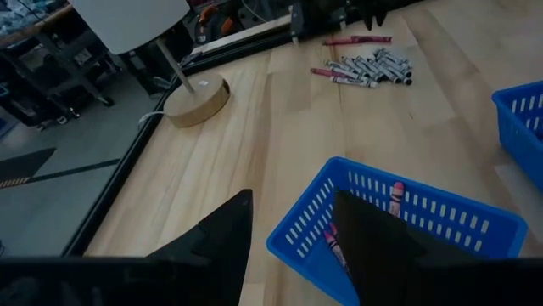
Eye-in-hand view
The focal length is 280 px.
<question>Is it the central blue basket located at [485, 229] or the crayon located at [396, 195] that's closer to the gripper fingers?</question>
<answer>The crayon — that one's closer.</answer>
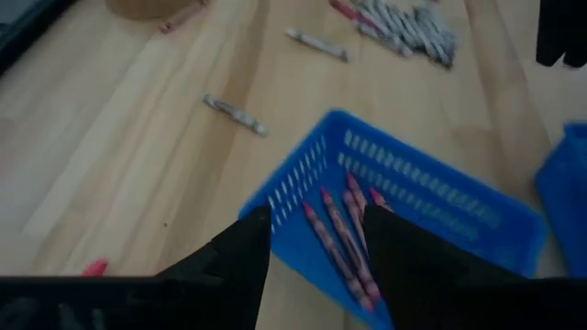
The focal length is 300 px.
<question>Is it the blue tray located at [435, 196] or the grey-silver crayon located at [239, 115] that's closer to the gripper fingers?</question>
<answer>The blue tray — that one's closer.</answer>
